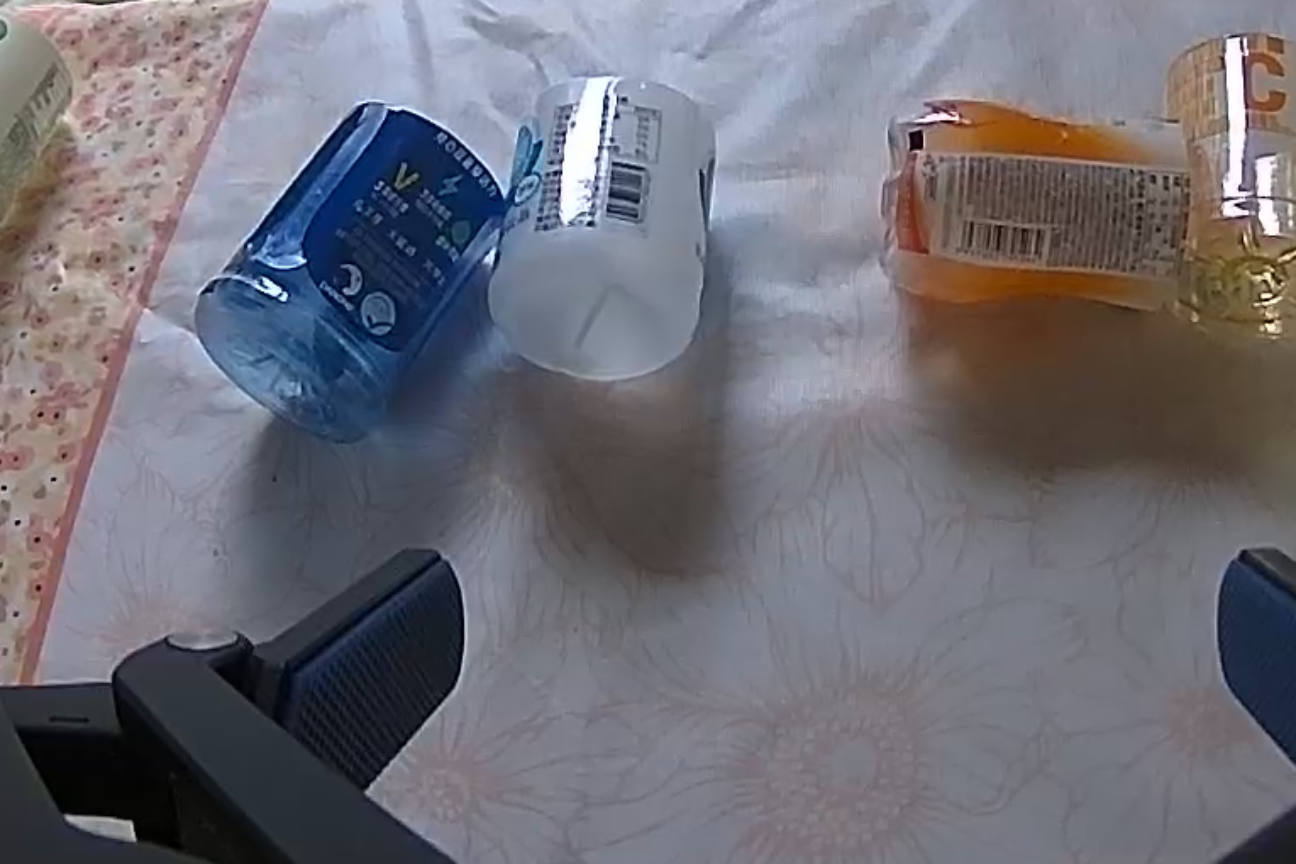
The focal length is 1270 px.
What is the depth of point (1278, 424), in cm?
36.0
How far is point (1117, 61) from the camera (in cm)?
45.3
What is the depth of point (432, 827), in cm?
29.2
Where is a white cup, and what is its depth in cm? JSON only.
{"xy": [593, 292], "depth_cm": 34.1}
